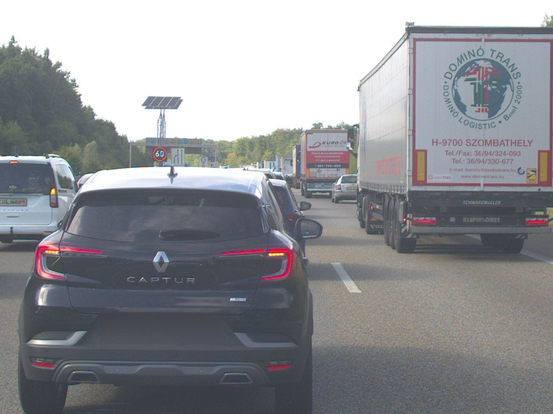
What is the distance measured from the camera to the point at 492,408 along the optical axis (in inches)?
369

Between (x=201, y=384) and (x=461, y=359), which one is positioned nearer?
(x=201, y=384)

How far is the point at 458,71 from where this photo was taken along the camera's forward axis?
23.9m

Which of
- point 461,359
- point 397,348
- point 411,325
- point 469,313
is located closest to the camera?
point 461,359

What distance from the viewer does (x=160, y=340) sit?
8.01m

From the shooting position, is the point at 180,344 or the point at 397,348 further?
the point at 397,348

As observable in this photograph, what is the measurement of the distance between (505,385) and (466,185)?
44.8 feet

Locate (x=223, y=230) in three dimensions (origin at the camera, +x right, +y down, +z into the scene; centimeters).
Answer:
(-31, 14, 831)

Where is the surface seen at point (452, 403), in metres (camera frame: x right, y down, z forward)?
(1.18, 1.31, 9.55)

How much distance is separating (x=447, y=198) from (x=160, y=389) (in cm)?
1644

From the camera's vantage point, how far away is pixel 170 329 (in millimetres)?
8081

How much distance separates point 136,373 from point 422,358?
173 inches

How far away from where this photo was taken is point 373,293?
59.0ft

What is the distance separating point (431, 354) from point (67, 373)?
4729 millimetres

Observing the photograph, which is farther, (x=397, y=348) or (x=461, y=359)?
(x=397, y=348)

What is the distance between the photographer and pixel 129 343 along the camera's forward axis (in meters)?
8.07

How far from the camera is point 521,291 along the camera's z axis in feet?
60.5

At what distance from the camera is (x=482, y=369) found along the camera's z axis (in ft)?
37.0

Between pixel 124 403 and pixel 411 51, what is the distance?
16.3 metres

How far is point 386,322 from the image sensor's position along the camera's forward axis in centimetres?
1473

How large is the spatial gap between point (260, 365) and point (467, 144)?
16271mm

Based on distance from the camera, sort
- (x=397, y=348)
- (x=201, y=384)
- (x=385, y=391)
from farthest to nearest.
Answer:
(x=397, y=348), (x=385, y=391), (x=201, y=384)

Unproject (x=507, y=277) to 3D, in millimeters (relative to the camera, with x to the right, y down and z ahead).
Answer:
(3382, 1018, 20821)
